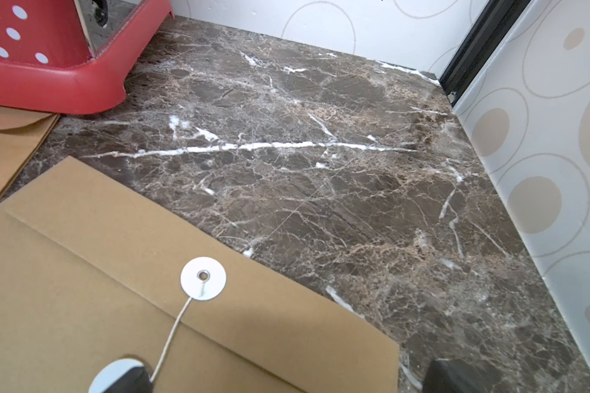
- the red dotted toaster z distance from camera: 165 mm
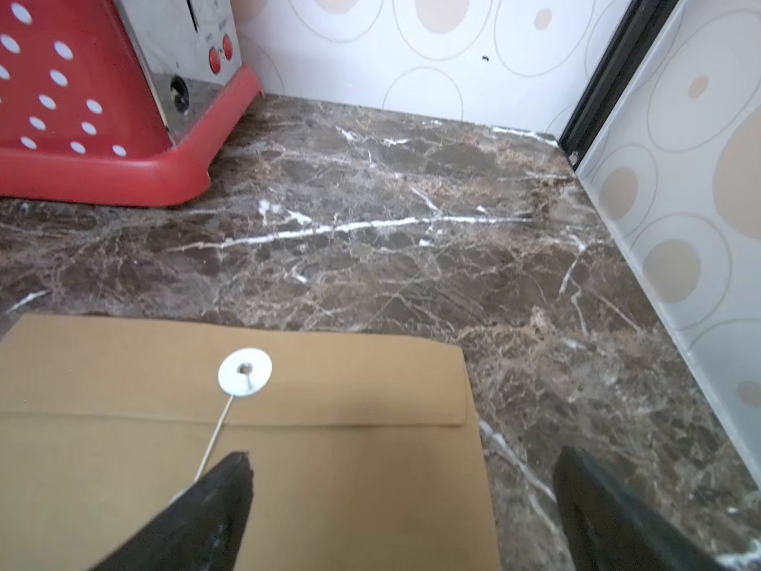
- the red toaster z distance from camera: 165 mm
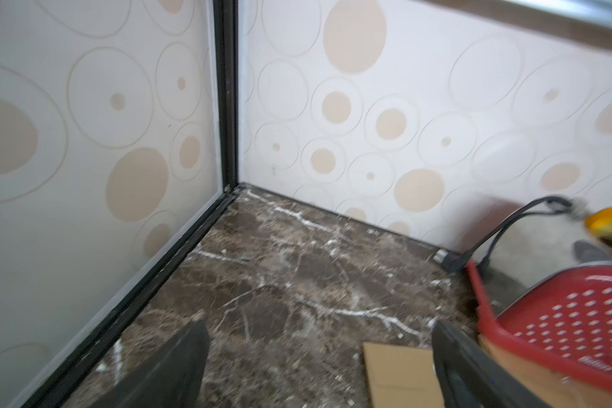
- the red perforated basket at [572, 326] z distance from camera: 306 mm
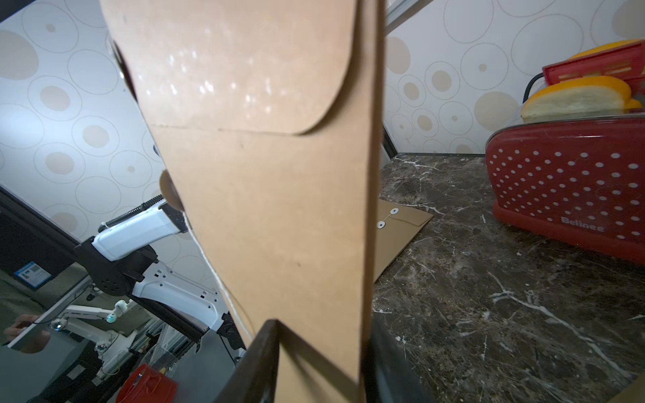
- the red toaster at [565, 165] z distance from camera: 293 mm
